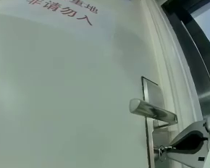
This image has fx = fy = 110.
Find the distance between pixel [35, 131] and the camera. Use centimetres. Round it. 13cm.
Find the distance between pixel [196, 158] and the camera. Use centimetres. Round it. 10cm.
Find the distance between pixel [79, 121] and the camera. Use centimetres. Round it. 16cm.
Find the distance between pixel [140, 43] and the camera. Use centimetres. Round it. 38cm.
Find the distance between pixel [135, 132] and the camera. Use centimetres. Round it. 20cm.
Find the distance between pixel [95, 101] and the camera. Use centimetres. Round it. 19cm.
